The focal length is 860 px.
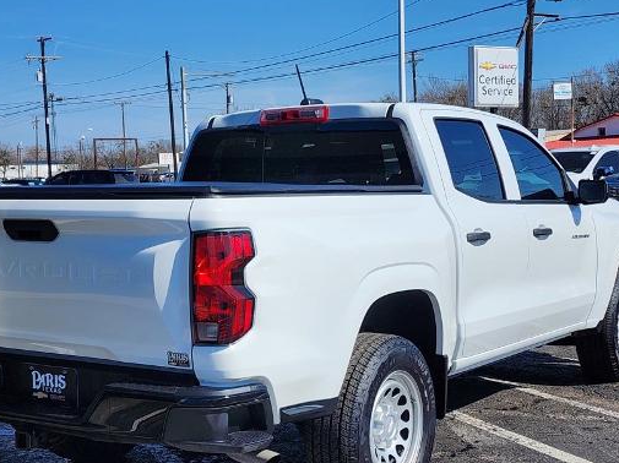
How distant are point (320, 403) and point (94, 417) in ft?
2.97

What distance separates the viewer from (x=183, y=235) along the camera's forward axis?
3.20 metres

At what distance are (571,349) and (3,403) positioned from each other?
5897 mm

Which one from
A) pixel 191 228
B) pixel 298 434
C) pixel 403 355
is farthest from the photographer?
pixel 298 434

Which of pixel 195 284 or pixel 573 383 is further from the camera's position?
pixel 573 383

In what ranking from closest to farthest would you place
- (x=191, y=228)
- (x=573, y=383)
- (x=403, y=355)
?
(x=191, y=228)
(x=403, y=355)
(x=573, y=383)

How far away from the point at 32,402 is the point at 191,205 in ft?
3.83

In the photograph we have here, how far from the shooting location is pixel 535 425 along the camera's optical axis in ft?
18.4

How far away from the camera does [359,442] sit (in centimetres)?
367

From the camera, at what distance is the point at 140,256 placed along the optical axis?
128 inches

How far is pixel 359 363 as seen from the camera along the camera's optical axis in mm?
3751

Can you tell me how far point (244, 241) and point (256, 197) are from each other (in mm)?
207

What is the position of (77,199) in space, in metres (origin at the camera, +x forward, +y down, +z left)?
(3.44, -0.13, 0.94)

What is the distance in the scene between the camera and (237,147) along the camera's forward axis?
5377 mm

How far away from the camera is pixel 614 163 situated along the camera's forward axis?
66.0 ft

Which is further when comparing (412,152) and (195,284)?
(412,152)

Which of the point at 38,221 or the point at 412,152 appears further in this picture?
the point at 412,152

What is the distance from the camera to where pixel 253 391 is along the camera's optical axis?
10.5 feet

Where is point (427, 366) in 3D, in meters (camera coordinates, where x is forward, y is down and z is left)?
(4.23, 0.66, -0.58)

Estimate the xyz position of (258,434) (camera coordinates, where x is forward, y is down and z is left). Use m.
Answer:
(3.28, 0.78, 0.20)

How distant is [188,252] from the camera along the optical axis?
10.5 feet

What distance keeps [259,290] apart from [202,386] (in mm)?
415

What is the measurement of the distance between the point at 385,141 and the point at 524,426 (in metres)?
2.13
